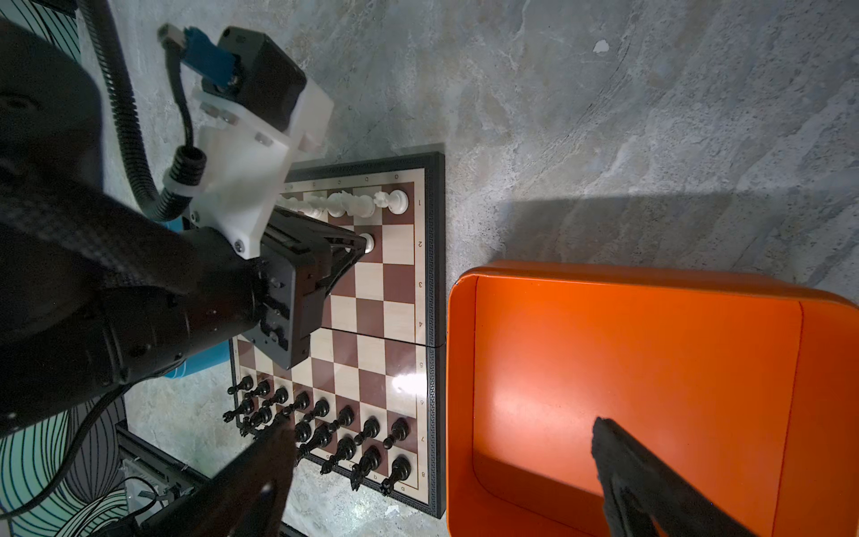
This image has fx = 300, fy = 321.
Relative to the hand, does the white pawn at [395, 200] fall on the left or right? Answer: left
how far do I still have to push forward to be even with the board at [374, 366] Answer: 14.7 centimeters
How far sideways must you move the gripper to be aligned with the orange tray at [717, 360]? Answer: 16.4 centimeters right
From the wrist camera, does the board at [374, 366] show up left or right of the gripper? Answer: left
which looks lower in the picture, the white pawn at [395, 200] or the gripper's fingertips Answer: the gripper's fingertips
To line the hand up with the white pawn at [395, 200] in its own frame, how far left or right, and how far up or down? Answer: 3.4 centimeters left; 2.2 centimeters up
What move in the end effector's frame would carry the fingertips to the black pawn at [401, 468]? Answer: 3.3 centimeters left; 18.2 centimeters down; 10.0 centimeters forward
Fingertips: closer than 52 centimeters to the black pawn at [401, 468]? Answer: yep
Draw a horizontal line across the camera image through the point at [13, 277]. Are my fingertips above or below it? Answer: below
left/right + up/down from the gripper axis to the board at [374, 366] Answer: 5.9 centimeters left; 11.4 centimeters down
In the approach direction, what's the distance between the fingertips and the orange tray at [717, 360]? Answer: 7.2 centimeters
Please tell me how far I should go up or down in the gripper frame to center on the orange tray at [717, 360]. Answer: 4.0 centimeters down
